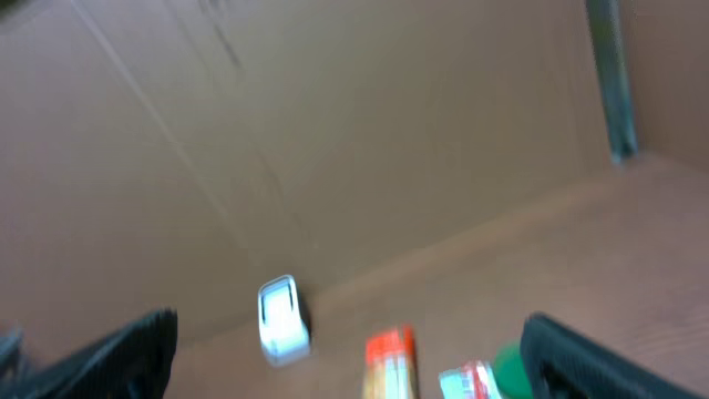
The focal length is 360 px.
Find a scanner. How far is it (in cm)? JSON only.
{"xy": [281, 319], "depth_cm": 70.7}
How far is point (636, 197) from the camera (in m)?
0.645
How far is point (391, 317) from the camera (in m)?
0.666
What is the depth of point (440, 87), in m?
0.679
